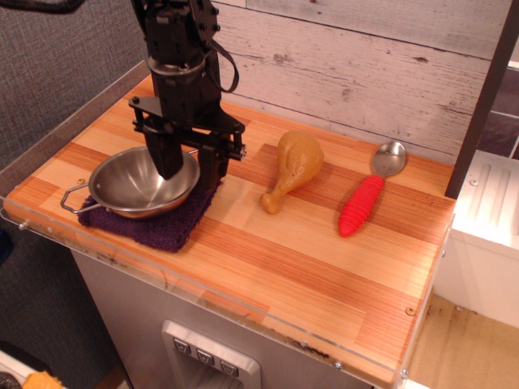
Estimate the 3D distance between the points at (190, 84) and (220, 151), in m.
0.058
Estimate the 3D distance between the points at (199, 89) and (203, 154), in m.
0.049
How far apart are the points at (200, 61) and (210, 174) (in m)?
0.090
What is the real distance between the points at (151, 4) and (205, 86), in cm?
6.9
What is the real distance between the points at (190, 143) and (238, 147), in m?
0.043
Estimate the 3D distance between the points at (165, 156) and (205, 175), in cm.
4.3
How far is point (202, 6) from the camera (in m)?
0.333
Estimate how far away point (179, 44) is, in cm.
33.5
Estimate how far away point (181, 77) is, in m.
0.345
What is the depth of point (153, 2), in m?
0.349
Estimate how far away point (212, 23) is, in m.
0.354
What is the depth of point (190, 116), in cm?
37.1
